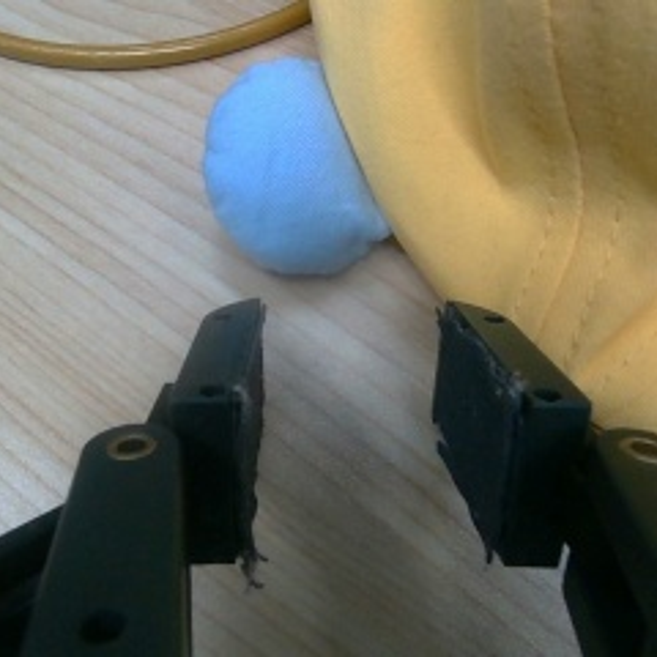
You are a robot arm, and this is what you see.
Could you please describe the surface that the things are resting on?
They are resting on a light surface with a wood-grain pattern.
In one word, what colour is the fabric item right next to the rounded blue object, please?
Yellow
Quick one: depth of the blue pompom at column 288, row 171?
0.108 metres
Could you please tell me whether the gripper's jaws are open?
Yes, they are open.
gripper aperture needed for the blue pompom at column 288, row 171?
0.027 metres
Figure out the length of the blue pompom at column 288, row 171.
0.042 metres
